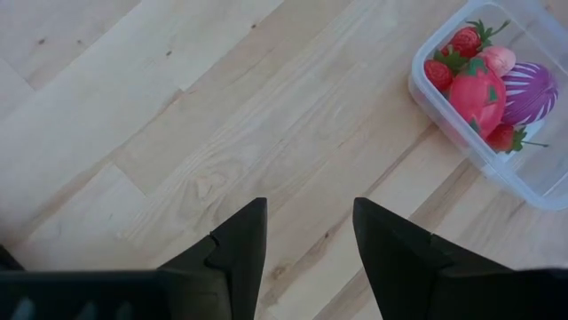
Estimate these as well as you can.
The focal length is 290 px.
[INFO] the spot at pixel column 64, row 78 depth: 26.4 cm
[INFO] distance camera to the spot at pixel column 32, row 186: 25.6 cm
[INFO] deeper of the spot at pixel column 480, row 102 and the spot at pixel column 332, row 31: the spot at pixel column 332, row 31
[INFO] real distance the spot at pixel column 480, row 102 to the spot at pixel column 32, row 186: 39.3 cm
